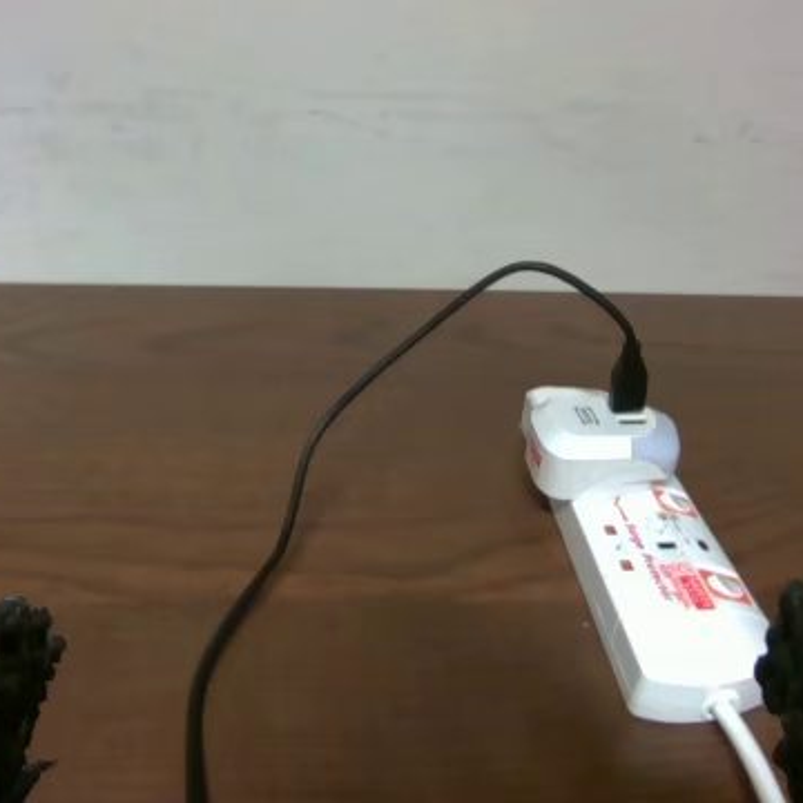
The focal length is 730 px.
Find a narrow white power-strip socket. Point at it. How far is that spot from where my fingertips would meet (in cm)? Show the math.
Where the fingertips would meet: at (389, 663), depth: about 9.5 cm
Narrow white power-strip socket: at (681, 623), depth: about 27.9 cm
Forward = object depth - fingertip depth = 27.9 - 9.5 = 18.4 cm
Right of the fingertips: about 11.3 cm
Down from the fingertips: about 5.2 cm
Straight-line distance = sqrt(forward^2 + right^2 + down^2) = sqrt(18.4^2 + 11.3^2 + 5.2^2) = 22.2 cm
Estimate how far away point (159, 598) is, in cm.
31.3
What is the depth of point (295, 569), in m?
0.330
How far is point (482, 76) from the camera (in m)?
0.535
